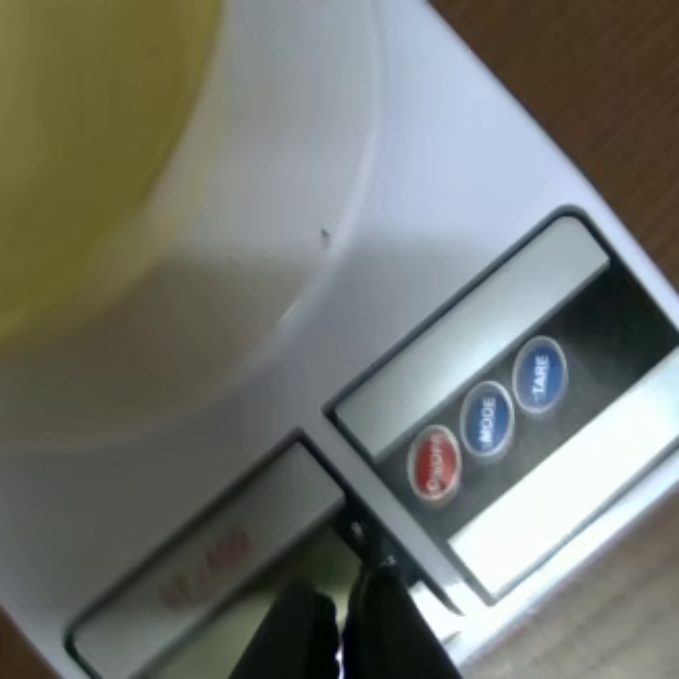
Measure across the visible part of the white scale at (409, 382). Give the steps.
Real size ≈ 14.9 cm
Edge pixels: (13, 620), (558, 152)
Apparent size = √((558 − 13)² + (620 − 152)²) = 718 px
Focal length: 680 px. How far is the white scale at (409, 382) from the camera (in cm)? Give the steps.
Depth = focal length × real size ÷ apparent size = 680 × 14.9 ÷ 718 = 14.1 cm
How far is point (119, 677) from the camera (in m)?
0.141
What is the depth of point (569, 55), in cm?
16.2
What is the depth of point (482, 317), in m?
0.140
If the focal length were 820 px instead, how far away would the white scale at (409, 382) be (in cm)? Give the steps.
Depth = focal length × real size ÷ apparent size = 820 × 14.9 ÷ 718 = 17.0 cm
